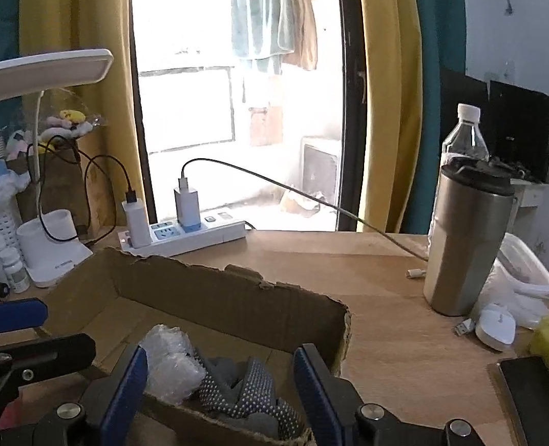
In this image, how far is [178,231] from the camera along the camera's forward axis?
44.5 centimetres

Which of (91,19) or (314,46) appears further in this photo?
(314,46)

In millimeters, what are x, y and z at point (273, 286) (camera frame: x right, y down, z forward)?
(-1, 51, 255)

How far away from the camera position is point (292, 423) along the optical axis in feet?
0.572

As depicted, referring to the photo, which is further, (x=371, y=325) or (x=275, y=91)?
(x=275, y=91)

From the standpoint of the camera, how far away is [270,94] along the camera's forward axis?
1.675m

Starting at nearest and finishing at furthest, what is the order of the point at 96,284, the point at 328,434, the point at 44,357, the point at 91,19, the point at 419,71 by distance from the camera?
the point at 328,434, the point at 44,357, the point at 96,284, the point at 91,19, the point at 419,71

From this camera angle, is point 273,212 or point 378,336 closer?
point 378,336

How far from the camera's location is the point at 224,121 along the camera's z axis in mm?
1895

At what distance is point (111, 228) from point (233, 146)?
157.0cm

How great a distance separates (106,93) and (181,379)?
20.80 inches

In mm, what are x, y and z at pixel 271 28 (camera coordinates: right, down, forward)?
(28, -1013, 1421)

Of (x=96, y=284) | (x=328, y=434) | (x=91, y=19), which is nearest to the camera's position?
(x=328, y=434)

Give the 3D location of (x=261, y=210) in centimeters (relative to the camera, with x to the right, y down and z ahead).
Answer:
(-8.8, -8.7, 224.5)

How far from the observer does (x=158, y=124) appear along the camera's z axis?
6.029ft

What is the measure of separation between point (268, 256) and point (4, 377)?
380 mm

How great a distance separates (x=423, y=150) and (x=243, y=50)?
3.688ft

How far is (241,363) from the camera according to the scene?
25.2cm

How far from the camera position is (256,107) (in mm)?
1737

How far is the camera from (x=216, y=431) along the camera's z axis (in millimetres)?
150

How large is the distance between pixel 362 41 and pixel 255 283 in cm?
111.8

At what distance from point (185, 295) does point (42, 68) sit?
27.5 centimetres

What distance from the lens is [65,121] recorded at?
0.439m
